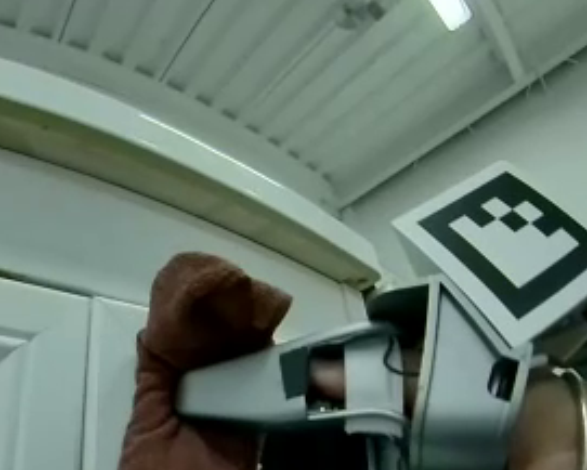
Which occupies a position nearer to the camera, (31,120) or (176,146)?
(31,120)

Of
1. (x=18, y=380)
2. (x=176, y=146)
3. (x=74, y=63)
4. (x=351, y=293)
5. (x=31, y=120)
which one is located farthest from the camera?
(x=74, y=63)

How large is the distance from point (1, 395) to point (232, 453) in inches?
4.60

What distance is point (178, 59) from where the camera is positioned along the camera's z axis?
2167 millimetres

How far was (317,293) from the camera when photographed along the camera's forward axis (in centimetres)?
36.5

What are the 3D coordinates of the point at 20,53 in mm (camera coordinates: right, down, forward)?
(-1516, -1317, 1571)

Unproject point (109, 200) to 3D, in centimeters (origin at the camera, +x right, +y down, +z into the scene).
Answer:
(-12.4, -3.1, 21.0)

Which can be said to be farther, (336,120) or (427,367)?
(336,120)

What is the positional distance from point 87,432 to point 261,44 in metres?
2.524

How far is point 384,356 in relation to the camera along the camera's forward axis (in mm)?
125

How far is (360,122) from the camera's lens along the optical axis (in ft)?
9.696

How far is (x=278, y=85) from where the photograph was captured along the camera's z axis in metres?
2.532

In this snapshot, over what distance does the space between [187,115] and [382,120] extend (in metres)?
1.579

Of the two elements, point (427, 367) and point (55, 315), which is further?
point (55, 315)

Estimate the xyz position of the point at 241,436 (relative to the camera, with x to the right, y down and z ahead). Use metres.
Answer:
(-0.018, 0.093, 0.136)

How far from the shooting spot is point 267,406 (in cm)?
12.3

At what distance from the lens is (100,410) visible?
0.416 feet

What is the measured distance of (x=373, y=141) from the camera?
315.2cm

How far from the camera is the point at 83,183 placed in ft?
0.655

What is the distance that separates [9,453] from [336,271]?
0.366m

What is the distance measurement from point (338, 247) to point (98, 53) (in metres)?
2.378

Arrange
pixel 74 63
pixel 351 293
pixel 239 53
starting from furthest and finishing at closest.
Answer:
pixel 239 53 > pixel 74 63 > pixel 351 293

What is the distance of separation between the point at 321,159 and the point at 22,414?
3.248 metres
